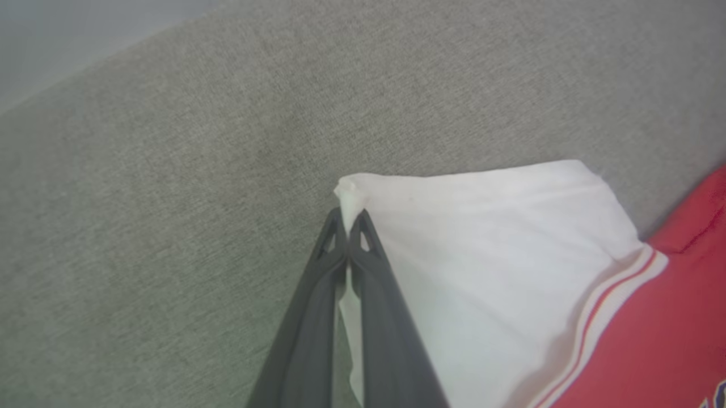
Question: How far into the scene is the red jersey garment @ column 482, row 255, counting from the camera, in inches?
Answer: Around 5.0 in.

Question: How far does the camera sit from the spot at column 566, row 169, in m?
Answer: Around 0.136 m.

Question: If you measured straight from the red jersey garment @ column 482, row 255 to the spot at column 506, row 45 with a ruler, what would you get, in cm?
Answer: Around 11.3 cm.

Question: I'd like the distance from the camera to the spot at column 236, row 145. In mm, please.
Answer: Around 126 mm.

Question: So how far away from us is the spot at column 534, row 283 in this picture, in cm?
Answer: Around 12.5 cm.

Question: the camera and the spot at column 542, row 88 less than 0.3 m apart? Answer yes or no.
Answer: Yes.

